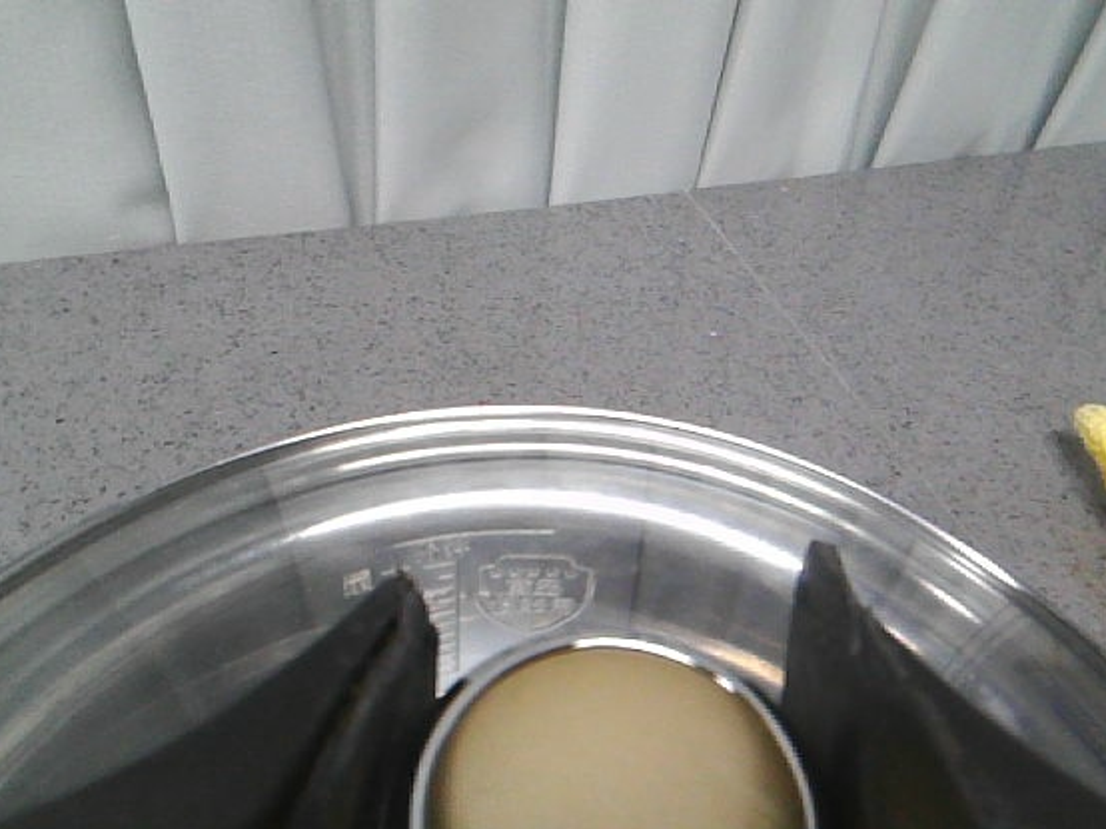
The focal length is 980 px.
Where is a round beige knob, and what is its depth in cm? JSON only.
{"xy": [615, 802], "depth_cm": 9.5}
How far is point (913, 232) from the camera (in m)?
0.583
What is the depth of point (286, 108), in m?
0.448
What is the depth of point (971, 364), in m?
0.493
